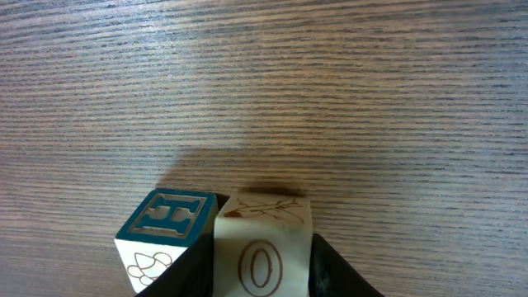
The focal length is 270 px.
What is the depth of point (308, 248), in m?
0.081
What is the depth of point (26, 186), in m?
0.131
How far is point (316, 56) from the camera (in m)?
0.084
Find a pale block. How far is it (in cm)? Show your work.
Position in the image: (262, 222)
Endpoints: (215, 244), (310, 246)
Apparent size = √((310 - 215)² + (246 - 244)²) = 95 px
Physical size ≈ 2.9 cm
Distance from the camera = focal length · physical size / apparent size = 270 · 2.9 / 95 = 8.2 cm
